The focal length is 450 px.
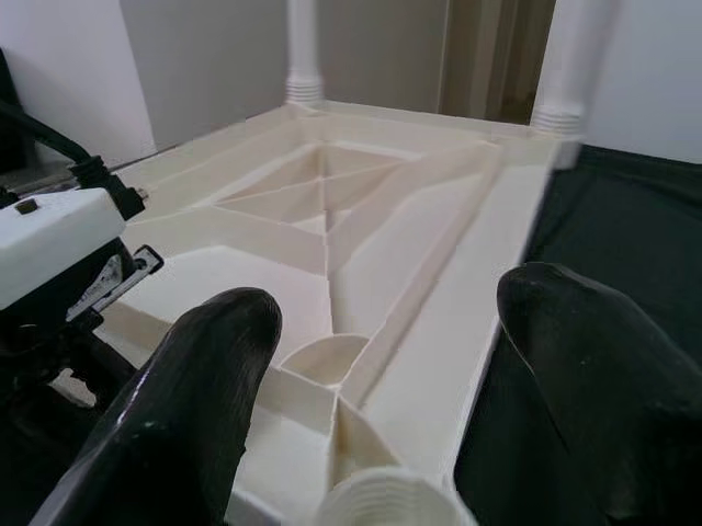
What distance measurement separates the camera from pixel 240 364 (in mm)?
78

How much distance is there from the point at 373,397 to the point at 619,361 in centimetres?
12.9

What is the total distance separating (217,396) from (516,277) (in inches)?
2.51

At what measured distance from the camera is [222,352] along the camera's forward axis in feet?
0.239

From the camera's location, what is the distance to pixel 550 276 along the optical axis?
0.087m

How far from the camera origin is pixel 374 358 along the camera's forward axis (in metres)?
0.199

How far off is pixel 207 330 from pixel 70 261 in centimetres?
8.5

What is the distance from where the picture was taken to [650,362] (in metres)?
0.061

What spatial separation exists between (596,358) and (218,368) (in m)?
0.059

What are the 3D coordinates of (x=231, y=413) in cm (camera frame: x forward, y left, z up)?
(7.3, 2.0, -2.6)

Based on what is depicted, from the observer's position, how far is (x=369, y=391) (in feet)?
0.606

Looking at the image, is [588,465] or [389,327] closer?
[588,465]

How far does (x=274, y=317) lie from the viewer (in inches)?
3.88

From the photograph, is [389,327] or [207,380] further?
[389,327]

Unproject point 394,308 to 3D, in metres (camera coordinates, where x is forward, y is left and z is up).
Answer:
(0.225, -0.022, -0.026)

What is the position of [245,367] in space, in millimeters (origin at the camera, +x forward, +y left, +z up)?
(79, 19, -20)

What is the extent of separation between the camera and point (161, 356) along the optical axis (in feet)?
0.222

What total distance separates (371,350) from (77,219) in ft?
0.412

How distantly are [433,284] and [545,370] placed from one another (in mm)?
172

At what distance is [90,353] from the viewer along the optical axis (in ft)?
0.554
